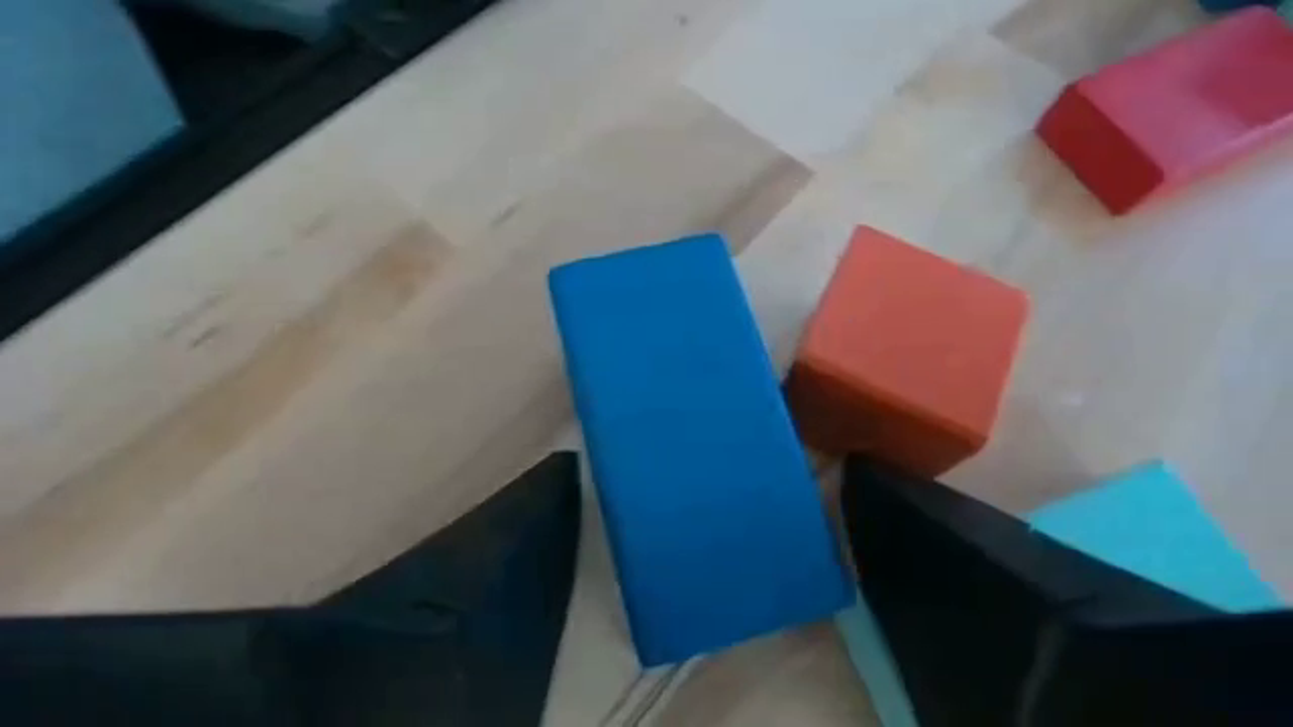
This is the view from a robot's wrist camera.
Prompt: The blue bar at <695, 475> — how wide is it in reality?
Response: about 27 mm

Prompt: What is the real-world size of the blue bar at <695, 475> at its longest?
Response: about 56 mm

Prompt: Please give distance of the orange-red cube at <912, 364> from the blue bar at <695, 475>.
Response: about 36 mm

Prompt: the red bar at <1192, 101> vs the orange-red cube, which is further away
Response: the red bar

